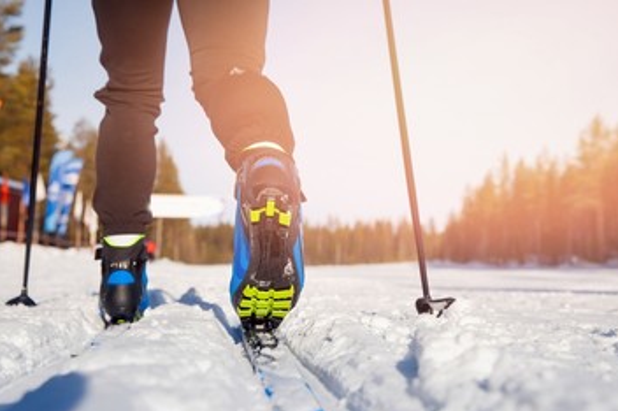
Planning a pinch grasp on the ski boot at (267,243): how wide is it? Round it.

I'd say 9cm.

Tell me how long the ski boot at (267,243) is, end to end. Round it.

Roughly 26cm.

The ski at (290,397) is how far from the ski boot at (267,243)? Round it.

About 27cm.

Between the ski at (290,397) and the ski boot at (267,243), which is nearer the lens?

The ski is in front.

